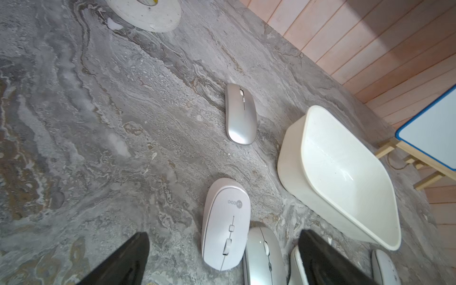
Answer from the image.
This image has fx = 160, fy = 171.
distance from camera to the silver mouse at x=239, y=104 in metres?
The camera sees the silver mouse at x=239, y=104 at a depth of 0.260 metres.
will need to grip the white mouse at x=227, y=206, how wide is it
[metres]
The physical width of the white mouse at x=227, y=206 comes out to 0.056 metres.
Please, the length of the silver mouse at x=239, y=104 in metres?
A ruler laid along the silver mouse at x=239, y=104 would read about 0.099 metres.
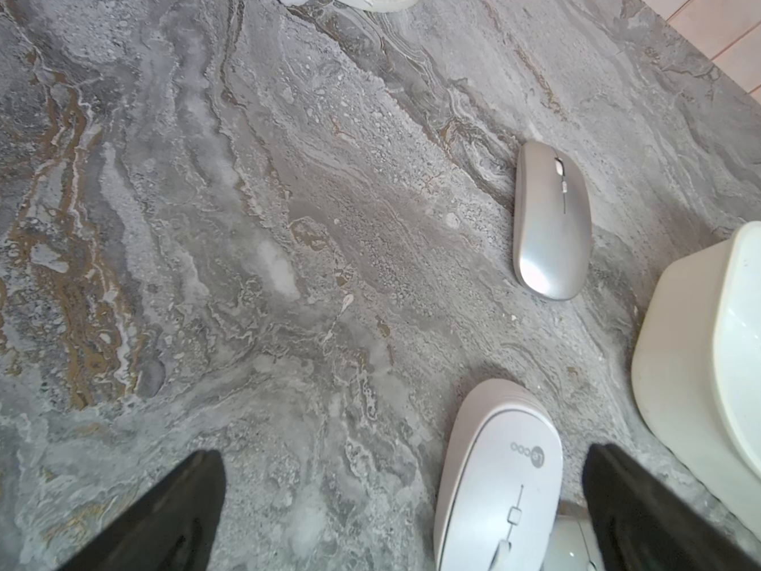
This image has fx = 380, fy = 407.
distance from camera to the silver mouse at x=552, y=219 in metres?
The camera sees the silver mouse at x=552, y=219 at a depth of 0.247 metres.
